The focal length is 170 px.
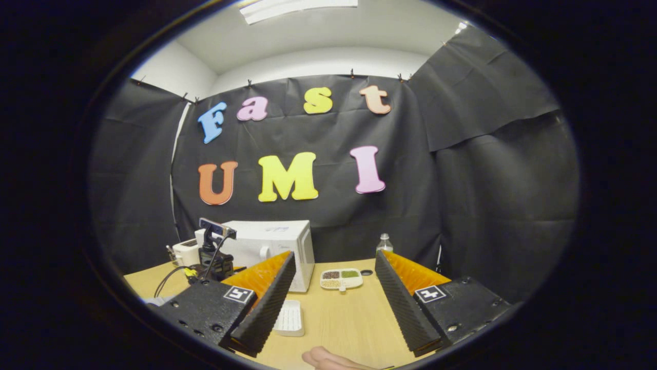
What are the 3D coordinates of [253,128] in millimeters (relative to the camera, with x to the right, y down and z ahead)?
(-505, -447, 936)

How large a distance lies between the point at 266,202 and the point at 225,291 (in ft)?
2.906

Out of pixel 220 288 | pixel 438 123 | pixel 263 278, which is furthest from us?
pixel 438 123

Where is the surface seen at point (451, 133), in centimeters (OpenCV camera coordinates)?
(60.6, -30.9, 61.0)

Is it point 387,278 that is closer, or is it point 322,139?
point 387,278

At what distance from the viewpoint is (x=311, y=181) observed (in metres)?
0.905

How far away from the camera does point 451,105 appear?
0.556 m

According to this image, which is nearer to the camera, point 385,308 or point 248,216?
point 385,308

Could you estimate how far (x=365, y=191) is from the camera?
0.870 meters

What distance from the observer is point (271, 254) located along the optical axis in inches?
17.79

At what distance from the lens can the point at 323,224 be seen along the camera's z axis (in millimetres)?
866

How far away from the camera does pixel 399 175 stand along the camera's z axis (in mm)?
867

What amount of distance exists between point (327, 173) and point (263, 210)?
438 mm

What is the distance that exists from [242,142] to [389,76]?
4.275 feet

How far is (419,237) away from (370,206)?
35.4cm

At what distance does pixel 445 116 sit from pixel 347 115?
1.926 ft

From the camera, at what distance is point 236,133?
35.91 inches

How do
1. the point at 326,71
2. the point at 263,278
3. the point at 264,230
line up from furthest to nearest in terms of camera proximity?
the point at 326,71 > the point at 264,230 > the point at 263,278

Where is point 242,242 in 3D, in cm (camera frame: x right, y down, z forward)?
(-29.3, 20.4, 46.6)

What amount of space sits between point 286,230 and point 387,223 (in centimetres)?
56.0

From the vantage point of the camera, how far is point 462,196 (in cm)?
58.4

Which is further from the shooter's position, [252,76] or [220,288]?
[252,76]

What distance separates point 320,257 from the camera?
33.20 inches
